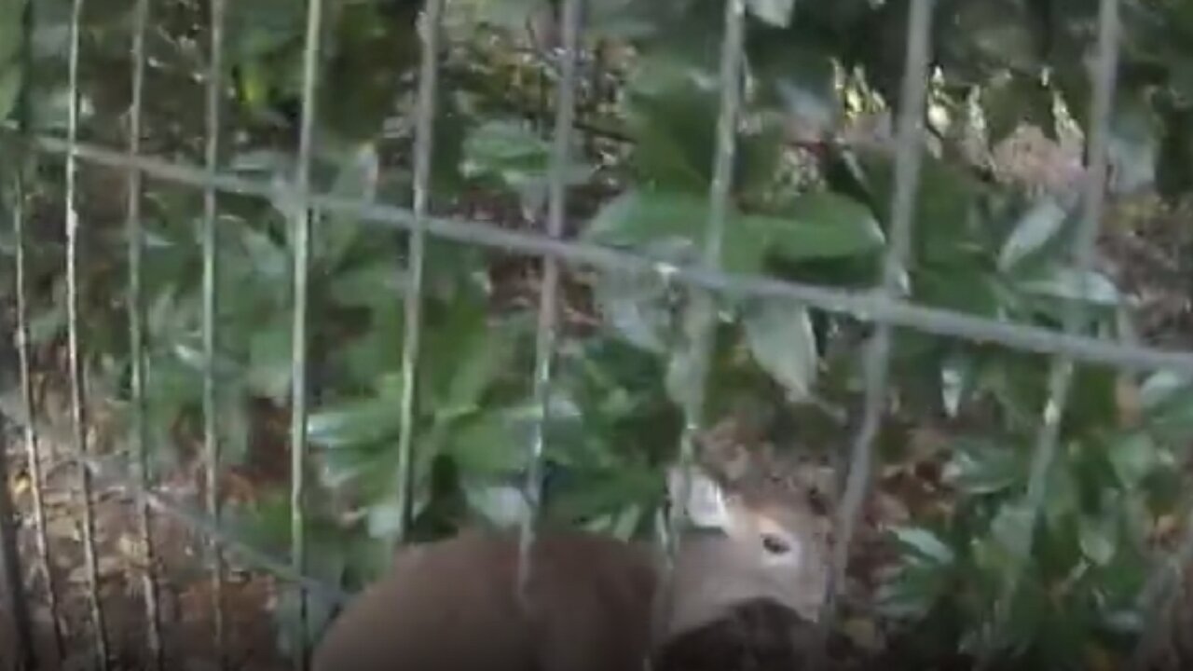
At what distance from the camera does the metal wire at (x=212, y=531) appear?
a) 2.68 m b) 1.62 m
a
